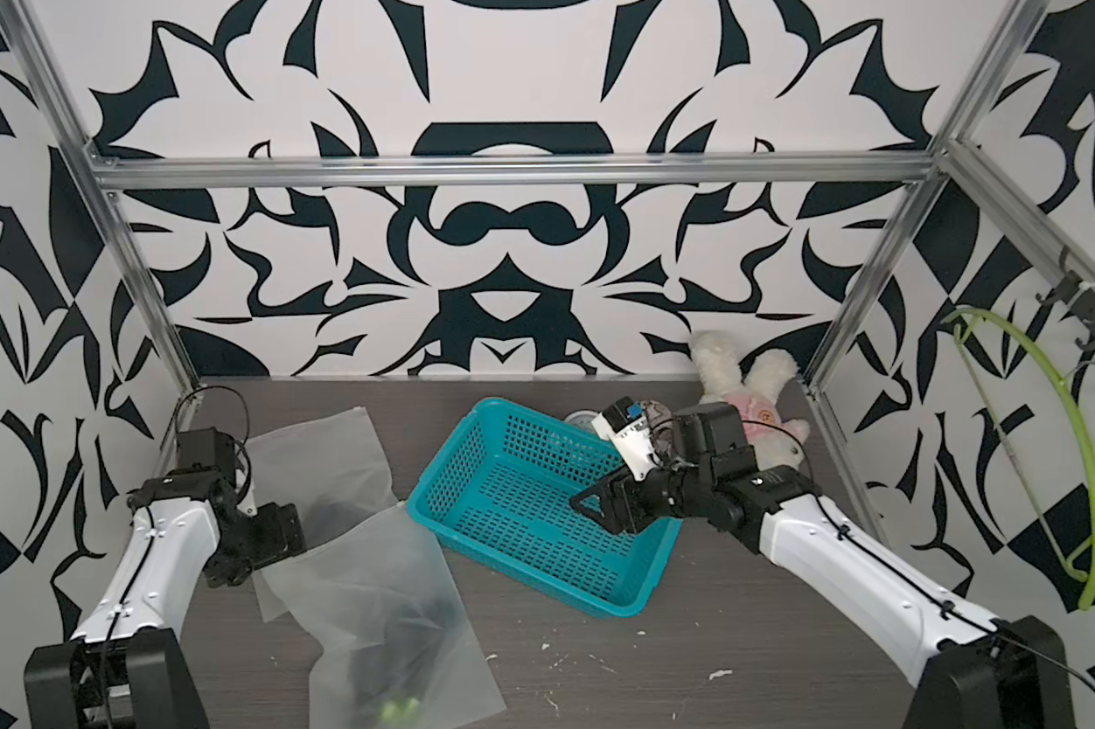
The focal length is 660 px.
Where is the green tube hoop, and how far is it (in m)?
(976, 314), 0.851 m
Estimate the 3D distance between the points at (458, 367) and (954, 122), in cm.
81.1
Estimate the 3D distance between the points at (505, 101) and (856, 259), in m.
0.63
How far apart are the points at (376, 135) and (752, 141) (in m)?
0.53
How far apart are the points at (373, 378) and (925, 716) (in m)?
0.99
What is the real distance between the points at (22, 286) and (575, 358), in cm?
85.4
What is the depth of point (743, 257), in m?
1.08
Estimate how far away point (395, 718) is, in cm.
83.0
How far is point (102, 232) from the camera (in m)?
0.99
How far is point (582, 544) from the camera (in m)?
1.00
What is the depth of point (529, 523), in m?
1.03
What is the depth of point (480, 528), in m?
1.02
